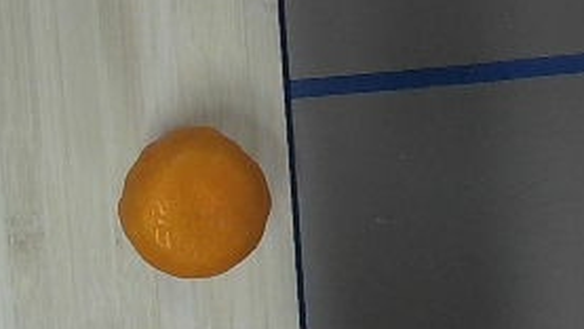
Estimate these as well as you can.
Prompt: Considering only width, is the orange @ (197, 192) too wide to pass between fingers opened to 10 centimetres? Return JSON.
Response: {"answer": false}

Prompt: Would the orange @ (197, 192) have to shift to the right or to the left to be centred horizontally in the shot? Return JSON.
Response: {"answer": "right"}

